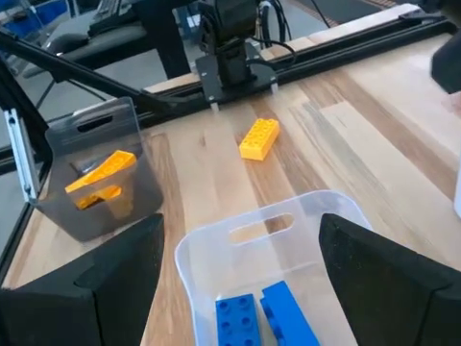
Operator: From the tips of the fingers, how far forward along the approach axis is the grey tray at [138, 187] (centimetres)? Roughly is fine. Reply in plain English.
Robot: 23 cm forward.
Operator: Is the grey tray to your left, gripper-wise?
Robot: Yes
Operator: Estimate how far the yellow block sits to the left or right of the gripper tips. (Unit: centimetres) Roughly is fine. Reply in plain English.
Robot: For the yellow block: 5 cm to the right.
Operator: Looking down the gripper's axis, how far ahead of the tips is the yellow block (centimetres)? Roughly is fine. Reply in plain English.
Robot: Approx. 30 cm.
